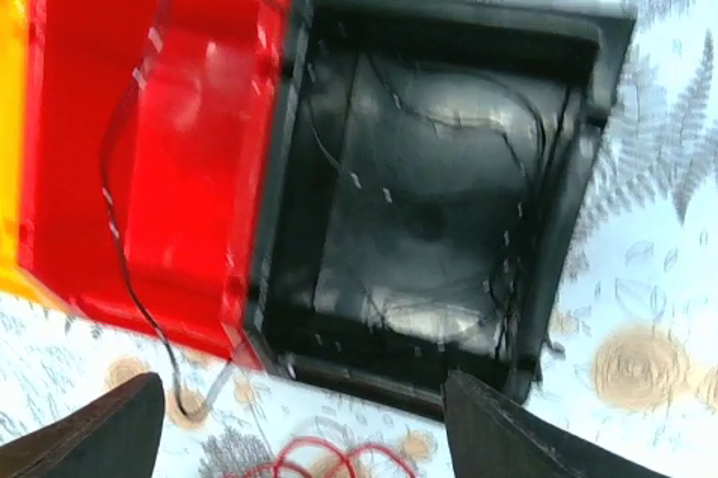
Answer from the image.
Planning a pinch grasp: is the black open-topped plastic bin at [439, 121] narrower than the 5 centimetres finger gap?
no

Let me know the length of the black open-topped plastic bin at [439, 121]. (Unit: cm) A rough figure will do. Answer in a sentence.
The length of the black open-topped plastic bin at [439, 121] is about 17 centimetres.

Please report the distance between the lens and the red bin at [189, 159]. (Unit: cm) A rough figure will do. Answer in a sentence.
The red bin at [189, 159] lies at roughly 33 centimetres from the camera.

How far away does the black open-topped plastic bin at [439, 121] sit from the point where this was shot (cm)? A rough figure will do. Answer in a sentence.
Seen from the camera, the black open-topped plastic bin at [439, 121] lies at a depth of 28 centimetres.

